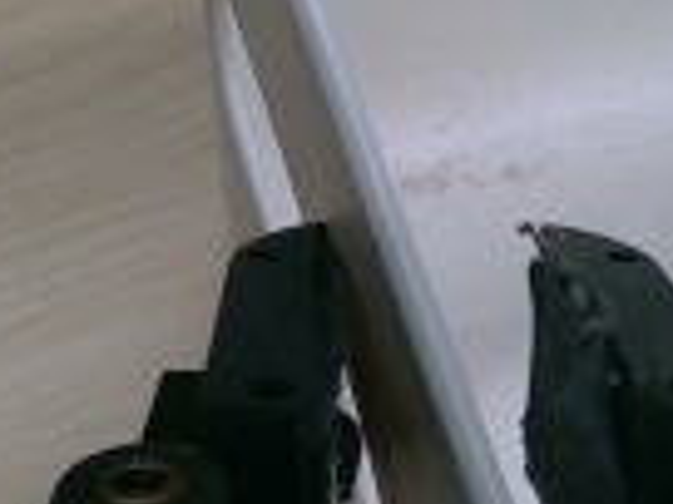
Does pixel (51, 56) appear deeper in the image than pixel (215, 491)?
yes
Let me know the depth of pixel (546, 12). Give it in inches.
10 inches
Give me the depth of pixel (170, 205). Give it in inches.
10 inches
